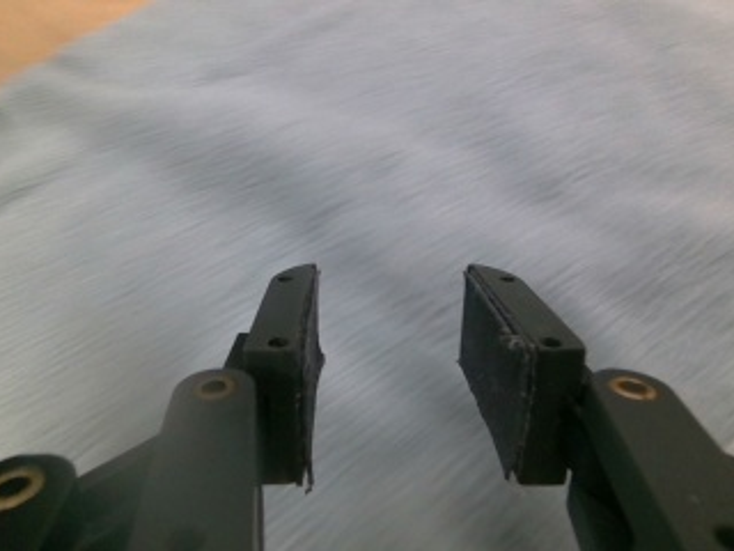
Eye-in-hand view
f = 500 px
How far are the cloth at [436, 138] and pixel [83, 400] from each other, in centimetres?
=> Straight line: 16.3 cm.
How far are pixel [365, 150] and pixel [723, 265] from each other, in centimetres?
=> Straight line: 13.0 cm.
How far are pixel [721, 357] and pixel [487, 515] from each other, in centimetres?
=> Straight line: 7.7 cm.
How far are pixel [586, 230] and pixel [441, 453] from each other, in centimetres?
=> Straight line: 8.9 cm.
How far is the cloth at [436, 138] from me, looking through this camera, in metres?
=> Looks like 0.203 m.
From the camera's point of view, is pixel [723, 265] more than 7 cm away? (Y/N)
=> Y
